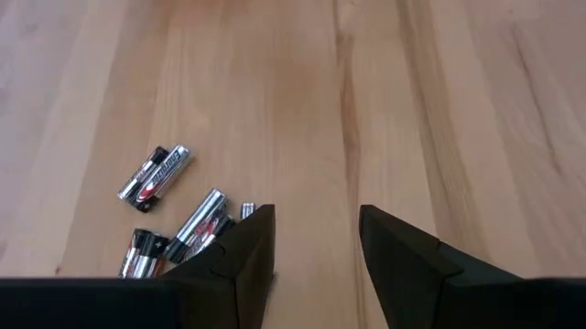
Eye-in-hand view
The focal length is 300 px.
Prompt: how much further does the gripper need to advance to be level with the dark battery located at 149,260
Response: 4.6cm ahead.

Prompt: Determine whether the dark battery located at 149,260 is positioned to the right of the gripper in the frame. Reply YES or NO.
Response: NO.

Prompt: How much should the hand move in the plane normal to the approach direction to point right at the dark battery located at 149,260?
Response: Move the gripper 9.5cm to the left and 5.4cm down.

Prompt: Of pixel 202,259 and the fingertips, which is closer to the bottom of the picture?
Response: Pixel 202,259 is closer to the bottom edge than the fingertips.

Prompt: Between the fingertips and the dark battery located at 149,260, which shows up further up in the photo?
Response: The fingertips are further up in the photo.

